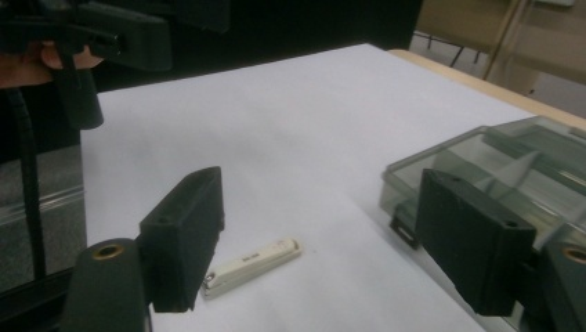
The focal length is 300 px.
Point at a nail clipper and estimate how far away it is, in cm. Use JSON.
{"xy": [250, 266], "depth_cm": 20.6}
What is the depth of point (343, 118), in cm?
36.3
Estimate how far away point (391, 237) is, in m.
0.227
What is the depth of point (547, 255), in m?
0.063
